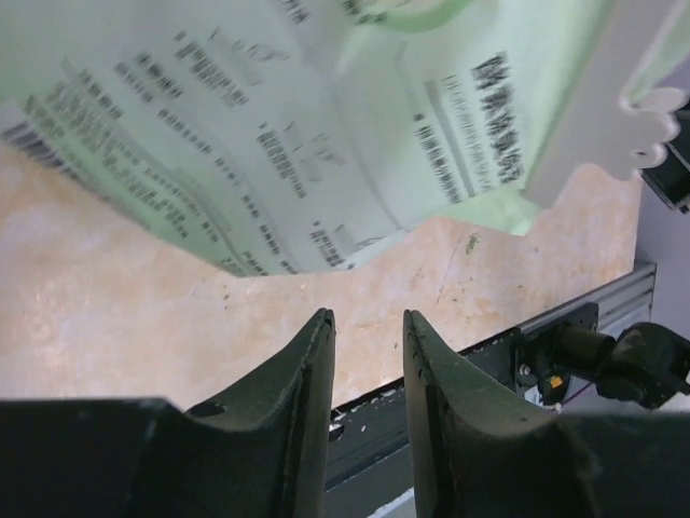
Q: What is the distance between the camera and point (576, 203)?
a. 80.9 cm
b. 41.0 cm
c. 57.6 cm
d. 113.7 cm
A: c
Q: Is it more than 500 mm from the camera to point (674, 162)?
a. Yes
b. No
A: b
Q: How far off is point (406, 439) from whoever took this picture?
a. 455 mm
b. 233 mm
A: a
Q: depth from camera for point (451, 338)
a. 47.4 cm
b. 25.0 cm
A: a
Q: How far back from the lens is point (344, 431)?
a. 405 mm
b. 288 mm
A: a
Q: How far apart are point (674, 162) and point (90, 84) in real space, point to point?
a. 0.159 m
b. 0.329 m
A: b
